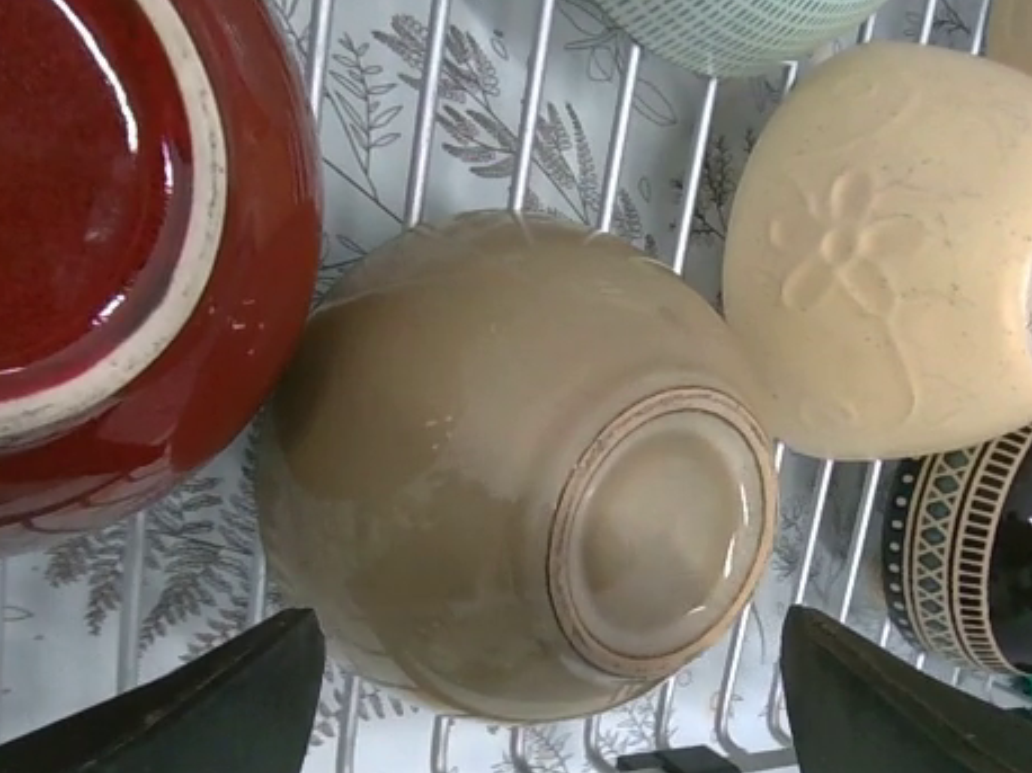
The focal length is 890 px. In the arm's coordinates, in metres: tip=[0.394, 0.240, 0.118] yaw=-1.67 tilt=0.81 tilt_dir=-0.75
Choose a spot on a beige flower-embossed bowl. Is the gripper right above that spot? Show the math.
Beige flower-embossed bowl: pixel (918, 255)
Going straight down, the gripper lands at: (549, 626)
Error right in the picture ≈ 0.103 m
Error up in the picture ≈ 0.062 m
Picture right, in the arm's axes = (cos(yaw), sin(yaw)) = (cos(-1.67), sin(-1.67)) = (-0.099, -0.995)
Picture up, in the arm's axes = (-sin(yaw), cos(yaw)) = (0.995, -0.099)
Move = error right × picture right + error up × picture up = 0.103 × (-0.099, -0.995) + 0.062 × (0.995, -0.099) = (0.051, -0.109) m
Target = tip + move = (0.394, 0.240) + (0.051, -0.109) = (0.445, 0.131) m
Distance to move = √(0.051² + (-0.109)²) = 0.120 m
Lined up (within 0.02 m)? 0.120 ≥ 0.02, so no
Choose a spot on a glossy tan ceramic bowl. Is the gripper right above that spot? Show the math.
Glossy tan ceramic bowl: pixel (512, 526)
Going straight down, the gripper lands at: (549, 626)
Error right in the picture ≈ -0.009 m
Error up in the picture ≈ 0.019 m
Picture right, in the arm's axes = (cos(yaw), sin(yaw)) = (cos(-1.67), sin(-1.67)) = (-0.099, -0.995)
Picture up, in the arm's axes = (-sin(yaw), cos(yaw)) = (0.995, -0.099)
Move = error right × picture right + error up × picture up = -0.009 × (-0.099, -0.995) + 0.019 × (0.995, -0.099) = (0.020, 0.007) m
Target = tip + move = (0.394, 0.240) + (0.020, 0.007) = (0.414, 0.247) m
Distance to move = √(0.020² + 0.007²) = 0.021 m
Lined up (within 0.02 m)? 0.021 ≥ 0.02, so no
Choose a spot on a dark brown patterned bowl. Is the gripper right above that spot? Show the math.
Dark brown patterned bowl: pixel (1030, 537)
Going straight down, the gripper lands at: (549, 626)
Error right in the picture ≈ 0.174 m
Error up in the picture ≈ -0.016 m (as if seen from straight overhead; perspective puts the point's pixel above the landing spot)
Picture right, in the arm's axes = (cos(yaw), sin(yaw)) = (cos(-1.67), sin(-1.67)) = (-0.099, -0.995)
Picture up, in the arm's axes = (-sin(yaw), cos(yaw)) = (0.995, -0.099)
Move = error right × picture right + error up × picture up = 0.174 × (-0.099, -0.995) + (-0.016) × (0.995, -0.099) = (-0.033, -0.172) m
Target = tip + move = (0.394, 0.240) + (-0.033, -0.172) = (0.361, 0.068) m
Distance to move = √((-0.033)² + (-0.172)²) = 0.175 m
Lined up (within 0.02 m)? 0.175 ≥ 0.02, so no
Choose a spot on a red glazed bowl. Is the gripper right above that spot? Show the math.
Red glazed bowl: pixel (39, 233)
Going straight down, the gripper lands at: (549, 626)
Error right in the picture ≈ -0.068 m
Error up in the picture ≈ 0.062 m
Picture right, in the arm's axes = (cos(yaw), sin(yaw)) = (cos(-1.67), sin(-1.67)) = (-0.099, -0.995)
Picture up, in the arm's axes = (-sin(yaw), cos(yaw)) = (0.995, -0.099)
Move = error right × picture right + error up × picture up = -0.068 × (-0.099, -0.995) + 0.062 × (0.995, -0.099) = (0.068, 0.062) m
Target = tip + move = (0.394, 0.240) + (0.068, 0.062) = (0.462, 0.302) m
Distance to move = √(0.068² + 0.062²) = 0.092 m
Lined up (within 0.02 m)? 0.092 ≥ 0.02, so no
